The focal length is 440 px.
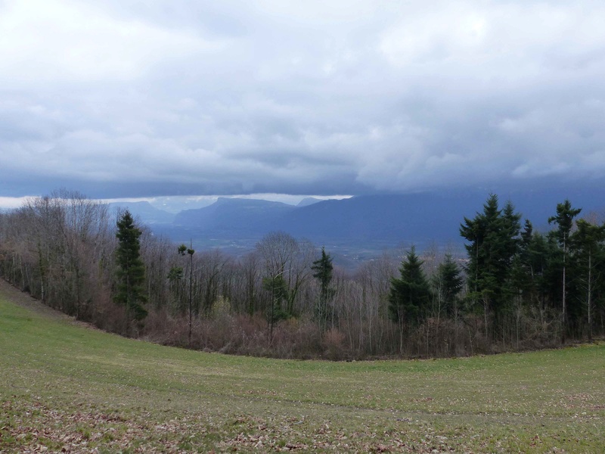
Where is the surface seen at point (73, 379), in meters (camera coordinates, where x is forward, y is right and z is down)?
(22.59, -11.83, 7.88)

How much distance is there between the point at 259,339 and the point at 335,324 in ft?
44.2

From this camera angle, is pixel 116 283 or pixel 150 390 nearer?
pixel 150 390

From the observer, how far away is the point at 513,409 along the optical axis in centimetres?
1806

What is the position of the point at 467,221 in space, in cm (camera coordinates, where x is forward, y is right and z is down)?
(5331, 2016, -69)

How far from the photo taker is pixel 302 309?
77812 mm

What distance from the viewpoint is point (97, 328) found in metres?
55.8

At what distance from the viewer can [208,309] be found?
7844 centimetres

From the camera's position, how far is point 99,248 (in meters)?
76.6

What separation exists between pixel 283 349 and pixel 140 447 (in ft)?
147

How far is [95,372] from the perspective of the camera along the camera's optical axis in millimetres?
26219

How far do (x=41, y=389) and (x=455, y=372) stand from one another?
28.2 meters

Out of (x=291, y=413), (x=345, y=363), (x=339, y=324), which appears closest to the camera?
(x=291, y=413)

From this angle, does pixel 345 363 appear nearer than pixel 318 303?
Yes

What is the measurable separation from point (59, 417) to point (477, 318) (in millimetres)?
49184

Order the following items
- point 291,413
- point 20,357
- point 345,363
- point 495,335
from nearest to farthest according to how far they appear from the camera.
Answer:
point 291,413, point 20,357, point 345,363, point 495,335

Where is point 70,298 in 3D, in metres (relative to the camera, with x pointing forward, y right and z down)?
(60.97, -32.34, 9.97)

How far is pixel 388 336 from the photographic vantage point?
5597 cm

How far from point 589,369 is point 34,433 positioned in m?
34.2

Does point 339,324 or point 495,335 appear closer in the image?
point 495,335

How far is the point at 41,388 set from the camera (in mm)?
17969

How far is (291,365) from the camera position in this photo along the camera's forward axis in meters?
40.3

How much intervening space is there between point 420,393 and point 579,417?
8.32 metres
